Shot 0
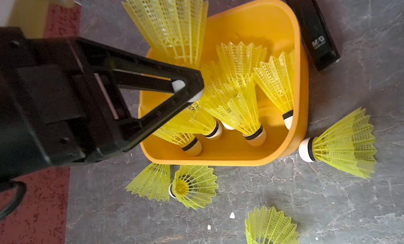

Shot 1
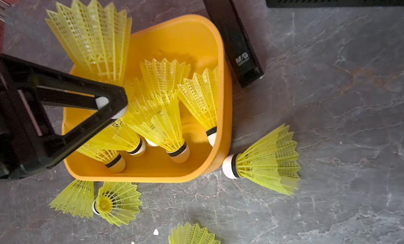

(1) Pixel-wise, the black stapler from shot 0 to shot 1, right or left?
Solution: left
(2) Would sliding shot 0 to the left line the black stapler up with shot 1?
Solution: yes
